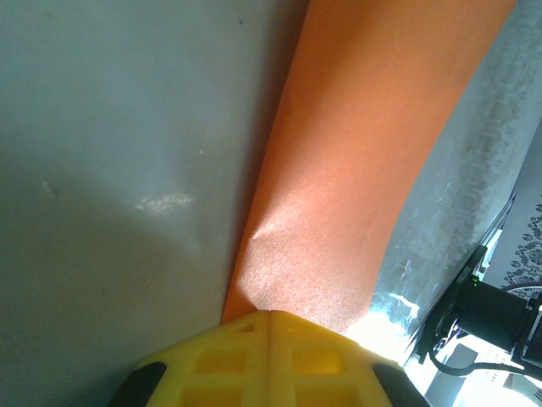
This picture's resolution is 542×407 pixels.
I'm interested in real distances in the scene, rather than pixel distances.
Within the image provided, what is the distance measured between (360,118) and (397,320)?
0.180 meters

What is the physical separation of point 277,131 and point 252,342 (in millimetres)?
46

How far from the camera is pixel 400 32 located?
3.74 inches

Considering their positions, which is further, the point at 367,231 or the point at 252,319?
the point at 367,231

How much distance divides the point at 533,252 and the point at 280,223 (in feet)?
2.333

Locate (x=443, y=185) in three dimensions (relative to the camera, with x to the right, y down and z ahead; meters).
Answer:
(0.104, -0.012, 0.193)

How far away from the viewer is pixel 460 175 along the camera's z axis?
217 millimetres

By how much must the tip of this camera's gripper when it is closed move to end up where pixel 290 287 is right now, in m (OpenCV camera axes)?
(0.006, -0.011, 0.004)

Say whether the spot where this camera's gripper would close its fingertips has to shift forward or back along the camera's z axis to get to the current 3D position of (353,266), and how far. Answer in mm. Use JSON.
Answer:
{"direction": "forward", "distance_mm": 37}

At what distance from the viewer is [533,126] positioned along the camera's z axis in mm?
439

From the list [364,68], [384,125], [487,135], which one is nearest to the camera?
[364,68]

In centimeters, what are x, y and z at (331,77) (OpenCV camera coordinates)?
(1.6, -3.0, 7.8)

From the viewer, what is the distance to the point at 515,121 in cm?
31.4

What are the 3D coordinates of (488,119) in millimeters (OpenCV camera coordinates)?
(150, -59, 222)

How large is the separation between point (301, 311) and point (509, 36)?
0.660 feet

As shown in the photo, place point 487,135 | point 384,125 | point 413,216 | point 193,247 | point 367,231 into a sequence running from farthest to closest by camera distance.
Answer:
1. point 487,135
2. point 413,216
3. point 367,231
4. point 384,125
5. point 193,247

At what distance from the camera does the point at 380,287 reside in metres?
0.168

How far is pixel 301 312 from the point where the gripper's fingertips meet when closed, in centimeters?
2.0

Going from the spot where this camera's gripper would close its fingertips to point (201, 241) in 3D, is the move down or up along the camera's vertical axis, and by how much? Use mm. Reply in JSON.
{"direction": "up", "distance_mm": 27}

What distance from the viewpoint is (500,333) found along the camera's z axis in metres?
0.349

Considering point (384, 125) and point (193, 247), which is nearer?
point (193, 247)

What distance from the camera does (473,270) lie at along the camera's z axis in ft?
1.334

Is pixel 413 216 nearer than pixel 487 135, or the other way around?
pixel 413 216

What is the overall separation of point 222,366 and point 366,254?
8.4 cm

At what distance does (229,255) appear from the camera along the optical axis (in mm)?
75

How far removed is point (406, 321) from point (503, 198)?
1.113ft

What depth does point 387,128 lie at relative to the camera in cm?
11.0
